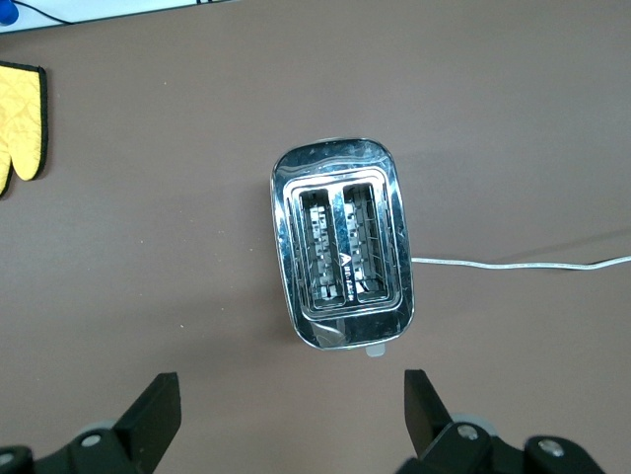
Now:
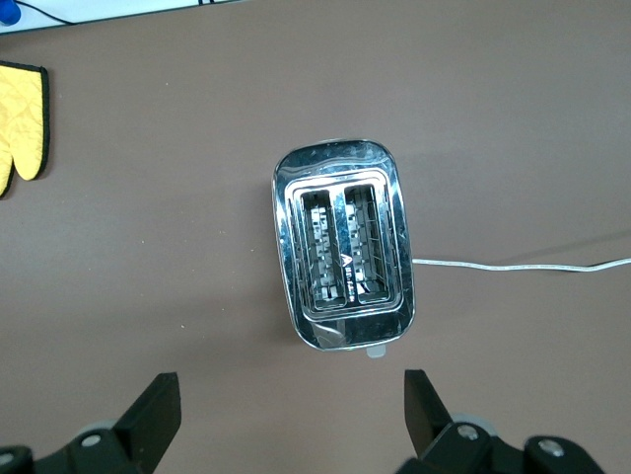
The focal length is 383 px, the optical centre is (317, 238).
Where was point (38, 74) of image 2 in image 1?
[36, 74]
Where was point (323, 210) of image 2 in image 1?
[322, 209]
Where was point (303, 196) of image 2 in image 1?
[301, 195]
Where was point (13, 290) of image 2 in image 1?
[12, 291]
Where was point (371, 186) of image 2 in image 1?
[369, 185]
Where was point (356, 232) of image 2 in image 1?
[355, 231]
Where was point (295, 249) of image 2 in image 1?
[294, 248]
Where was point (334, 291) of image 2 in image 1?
[333, 290]
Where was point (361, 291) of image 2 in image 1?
[360, 290]
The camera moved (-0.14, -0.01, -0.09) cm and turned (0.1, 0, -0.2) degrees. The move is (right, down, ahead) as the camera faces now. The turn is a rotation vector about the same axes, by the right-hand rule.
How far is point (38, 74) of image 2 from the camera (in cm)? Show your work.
Same point in image 1: (36, 74)
Lens distortion: small
Corrected for the turn = (36, 74) rotated by (-0.1, 0, 0.2) degrees = (37, 74)
Parallax in x = 37 - 38 = -1 px, too small to triangulate
Estimated depth ≈ 60.4 cm
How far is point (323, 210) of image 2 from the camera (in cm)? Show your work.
Same point in image 1: (322, 209)
Lens distortion: small
Corrected for the turn = (322, 209) rotated by (-0.1, 0, 0.2) degrees = (322, 210)
Parallax in x = 322 - 323 = -1 px, too small to triangulate
Estimated depth ≈ 51.2 cm
